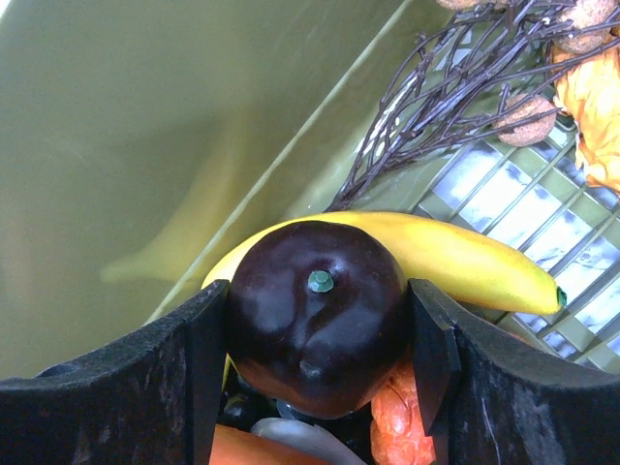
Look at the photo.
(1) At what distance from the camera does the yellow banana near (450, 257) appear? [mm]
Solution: 150 mm
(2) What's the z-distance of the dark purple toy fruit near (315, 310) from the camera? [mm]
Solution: 120 mm
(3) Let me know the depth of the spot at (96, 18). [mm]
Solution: 89 mm
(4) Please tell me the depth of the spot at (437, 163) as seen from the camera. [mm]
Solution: 189 mm
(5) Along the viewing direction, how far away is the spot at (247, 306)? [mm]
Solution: 125 mm
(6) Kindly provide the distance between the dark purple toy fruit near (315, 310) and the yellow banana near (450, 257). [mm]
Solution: 60 mm
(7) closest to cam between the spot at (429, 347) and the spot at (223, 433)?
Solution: the spot at (429, 347)
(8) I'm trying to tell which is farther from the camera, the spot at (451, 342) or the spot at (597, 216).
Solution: the spot at (597, 216)
